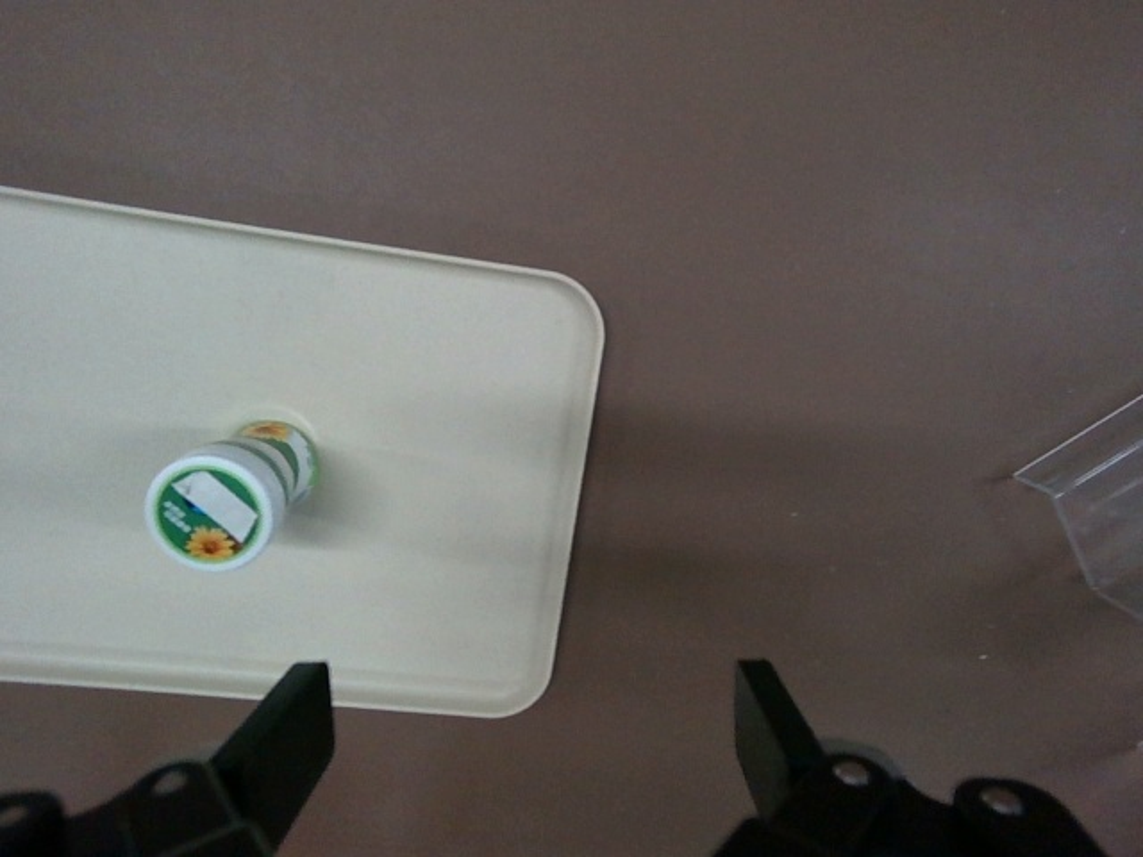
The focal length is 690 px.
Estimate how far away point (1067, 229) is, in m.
0.399
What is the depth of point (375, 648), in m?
0.412
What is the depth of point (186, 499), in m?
0.293
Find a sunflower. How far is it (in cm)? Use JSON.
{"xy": [208, 543], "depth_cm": 30.0}
